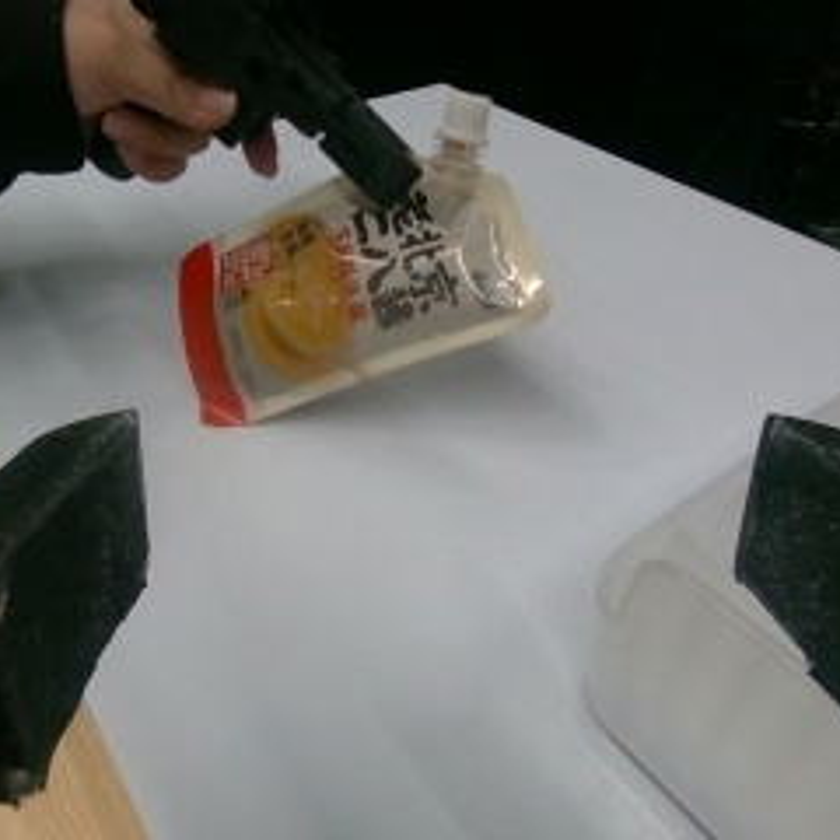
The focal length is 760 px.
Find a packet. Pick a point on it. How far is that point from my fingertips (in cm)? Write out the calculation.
Where the fingertips would meet: at (426, 463), depth ≈ 11.2 cm
Packet: at (348, 288), depth ≈ 32.8 cm
Forward = object depth − fingertip depth = 32.8 − 11.2 = 21.6 cm
Right of the fingertips ≈ -1.7 cm
Down from the fingertips ≈ -6.3 cm
Total distance = √(forward² + right² + down²) = √(21.6² + (-1.7)² + (-6.3)²) = 22.6 cm
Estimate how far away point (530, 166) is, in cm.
57.6
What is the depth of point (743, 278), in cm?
45.4
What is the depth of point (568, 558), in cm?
29.1
